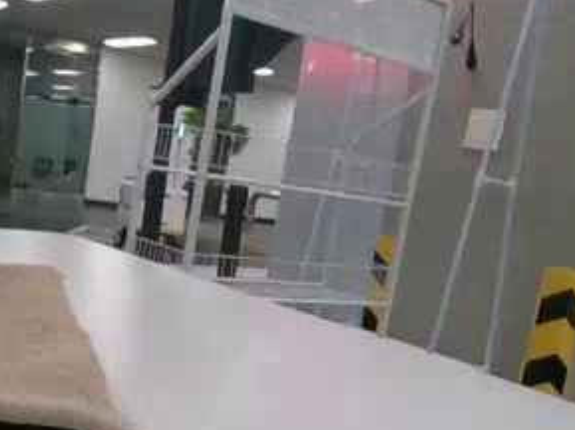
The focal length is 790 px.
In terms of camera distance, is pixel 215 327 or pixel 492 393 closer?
pixel 492 393

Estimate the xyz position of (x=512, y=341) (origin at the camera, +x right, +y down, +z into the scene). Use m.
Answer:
(0.651, 0.375, 2.353)

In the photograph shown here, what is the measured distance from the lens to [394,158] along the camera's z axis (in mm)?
2710

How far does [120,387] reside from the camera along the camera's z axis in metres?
0.447

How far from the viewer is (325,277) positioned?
2.563 meters

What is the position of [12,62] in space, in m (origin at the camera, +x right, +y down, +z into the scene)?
(-2.481, -1.379, 7.000)

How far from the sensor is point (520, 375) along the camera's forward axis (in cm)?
232.5

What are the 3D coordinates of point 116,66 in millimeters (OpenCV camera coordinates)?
(-1699, -1461, 7784)

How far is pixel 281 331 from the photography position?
0.680 meters

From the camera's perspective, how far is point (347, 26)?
1908 millimetres

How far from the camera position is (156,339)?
0.585 meters

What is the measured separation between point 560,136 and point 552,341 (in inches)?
22.65

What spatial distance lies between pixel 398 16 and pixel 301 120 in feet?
3.659

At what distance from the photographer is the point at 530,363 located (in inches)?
90.94

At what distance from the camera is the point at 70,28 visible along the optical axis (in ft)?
23.387

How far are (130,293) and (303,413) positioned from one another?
351 millimetres

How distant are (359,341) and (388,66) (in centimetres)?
216.7

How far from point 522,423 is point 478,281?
196.6 cm

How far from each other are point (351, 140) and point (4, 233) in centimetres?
184.4
